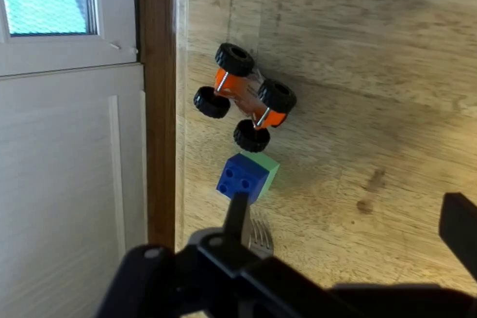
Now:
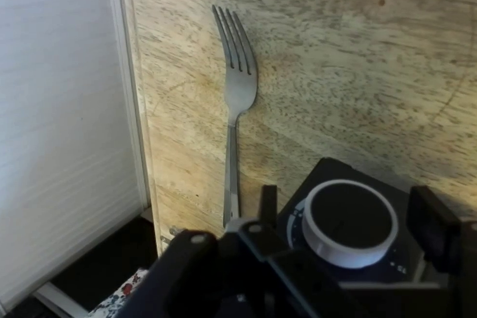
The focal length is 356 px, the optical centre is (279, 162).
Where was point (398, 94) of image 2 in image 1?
[367, 271]
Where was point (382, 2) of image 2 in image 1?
[352, 222]
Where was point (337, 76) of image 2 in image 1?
[328, 256]
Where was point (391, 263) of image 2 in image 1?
out of view
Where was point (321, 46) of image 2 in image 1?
[317, 239]
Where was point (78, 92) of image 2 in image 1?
[72, 192]
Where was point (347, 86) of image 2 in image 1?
[334, 263]
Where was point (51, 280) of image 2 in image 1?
out of view
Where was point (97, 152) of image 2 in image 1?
[84, 247]
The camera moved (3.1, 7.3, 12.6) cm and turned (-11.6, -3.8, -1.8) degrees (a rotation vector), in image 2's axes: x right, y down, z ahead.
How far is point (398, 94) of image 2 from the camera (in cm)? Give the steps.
Same point in image 1: (367, 271)
Lens distortion: small
With the camera's turn undone = (367, 271) rotated by (11.6, 3.8, 1.8) degrees = (386, 200)
Disparity in y = 200 - 94 = 106 px
Pixels from centre = 200 - 162 = 38 px
Depth = (focal length × move down - pixels from centre × move ahead) / disparity = (356 × 7.3 - 38 × 12.6) / 106 = (2598.8 - 478.8) / 106 = 2120 / 106 = 20.0 cm
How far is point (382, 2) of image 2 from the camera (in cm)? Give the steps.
Same point in image 1: (352, 222)
Lens distortion: small
With the camera's turn undone = (352, 222) rotated by (11.6, 3.8, 1.8) degrees = (375, 152)
Disparity in y = 152 - 2 = 150 px
Pixels from centre = 152 - 162 = -10 px
Depth = (focal length × move down - pixels from centre × move ahead) / disparity = (356 × 7.3 - (-10) × 12.6) / 150 = (2598.8 - (-126)) / 150 = 2724.8 / 150 = 18.2 cm
